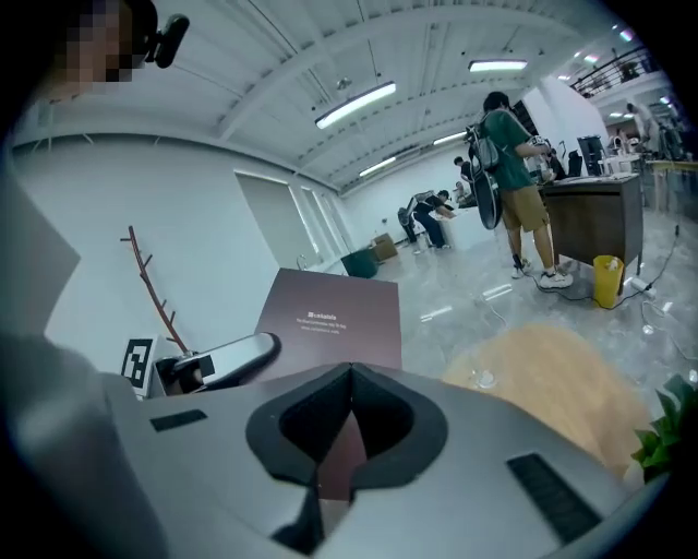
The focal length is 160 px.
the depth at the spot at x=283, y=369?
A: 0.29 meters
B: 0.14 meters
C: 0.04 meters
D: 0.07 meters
B
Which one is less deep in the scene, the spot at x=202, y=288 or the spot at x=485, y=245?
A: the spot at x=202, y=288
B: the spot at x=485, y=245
A
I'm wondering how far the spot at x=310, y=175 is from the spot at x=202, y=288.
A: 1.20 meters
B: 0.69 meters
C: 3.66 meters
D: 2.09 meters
C
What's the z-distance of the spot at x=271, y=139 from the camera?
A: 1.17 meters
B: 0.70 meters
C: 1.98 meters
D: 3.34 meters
C
